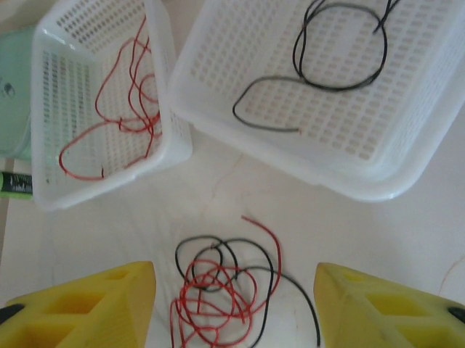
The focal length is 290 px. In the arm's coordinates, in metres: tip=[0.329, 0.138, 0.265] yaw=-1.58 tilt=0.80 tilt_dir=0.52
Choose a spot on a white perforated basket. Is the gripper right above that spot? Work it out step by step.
White perforated basket: pixel (367, 141)
Going straight down, the gripper lands at: (337, 245)
Gap right in the image ≈ 0.039 m
Gap up in the image ≈ 0.111 m
Image right, in the arm's axes = (cos(yaw), sin(yaw)) = (cos(-1.58), sin(-1.58)) = (-0.009, -1.000)
Image up, in the arm's axes = (-sin(yaw), cos(yaw)) = (1.000, -0.009)
Move = gap right × image right + gap up × image up = 0.039 × (-0.009, -1.000) + 0.111 × (1.000, -0.009) = (0.111, -0.040) m
Target = tip + move = (0.329, 0.138) + (0.111, -0.040) = (0.440, 0.098) m
Distance to move = √(0.111² + (-0.040)²) = 0.118 m
Lined up (within 0.02 m)? 0.118 ≥ 0.02, so no
